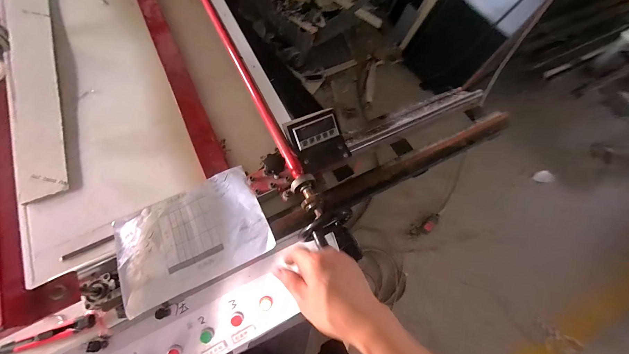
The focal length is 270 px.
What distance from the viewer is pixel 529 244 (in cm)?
163.5

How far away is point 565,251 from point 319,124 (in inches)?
69.89

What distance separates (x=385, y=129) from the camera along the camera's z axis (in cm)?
72.6

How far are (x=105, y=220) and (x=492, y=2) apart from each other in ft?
7.017

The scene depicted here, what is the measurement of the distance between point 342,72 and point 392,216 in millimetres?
1075

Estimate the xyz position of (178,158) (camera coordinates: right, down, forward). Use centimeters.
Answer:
(-33.2, -4.5, 66.4)

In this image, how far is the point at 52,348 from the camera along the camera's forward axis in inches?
20.54

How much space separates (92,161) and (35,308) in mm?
351

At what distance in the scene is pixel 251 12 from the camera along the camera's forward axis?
80.23 inches

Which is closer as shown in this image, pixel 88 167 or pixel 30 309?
pixel 30 309

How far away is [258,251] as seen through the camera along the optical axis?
1.810ft

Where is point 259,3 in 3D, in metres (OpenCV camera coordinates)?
(-0.390, -1.234, 1.937)

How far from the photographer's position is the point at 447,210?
158.4 centimetres

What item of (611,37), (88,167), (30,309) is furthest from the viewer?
(611,37)

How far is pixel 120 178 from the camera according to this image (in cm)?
63.6

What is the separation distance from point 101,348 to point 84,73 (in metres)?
0.726

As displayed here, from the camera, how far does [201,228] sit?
570mm

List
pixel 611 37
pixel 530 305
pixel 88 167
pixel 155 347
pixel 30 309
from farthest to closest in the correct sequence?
pixel 611 37
pixel 530 305
pixel 88 167
pixel 155 347
pixel 30 309

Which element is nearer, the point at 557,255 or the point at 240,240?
the point at 240,240

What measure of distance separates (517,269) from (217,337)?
169.5cm

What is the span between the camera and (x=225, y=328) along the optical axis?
0.611 m

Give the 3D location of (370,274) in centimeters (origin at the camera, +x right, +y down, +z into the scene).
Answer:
(28.5, 49.2, 137.2)

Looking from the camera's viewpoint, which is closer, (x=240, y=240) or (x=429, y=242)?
(x=240, y=240)
